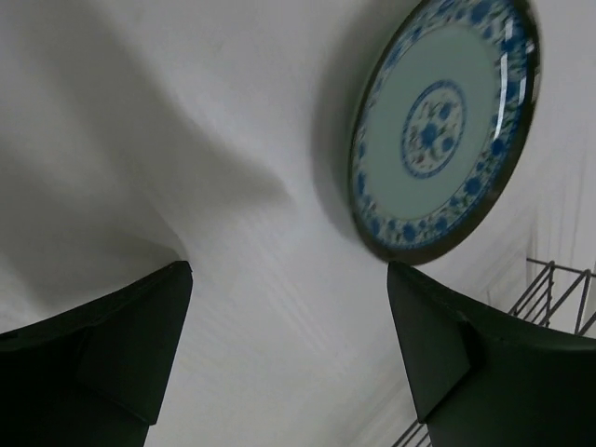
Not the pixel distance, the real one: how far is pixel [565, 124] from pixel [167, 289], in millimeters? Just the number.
330
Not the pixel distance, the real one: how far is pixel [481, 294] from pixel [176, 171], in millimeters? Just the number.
310
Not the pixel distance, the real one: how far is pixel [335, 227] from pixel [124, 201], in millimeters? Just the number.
103
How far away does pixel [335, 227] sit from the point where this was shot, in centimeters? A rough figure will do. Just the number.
19
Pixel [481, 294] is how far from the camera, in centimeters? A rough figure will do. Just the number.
34
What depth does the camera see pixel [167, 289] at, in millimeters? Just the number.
125
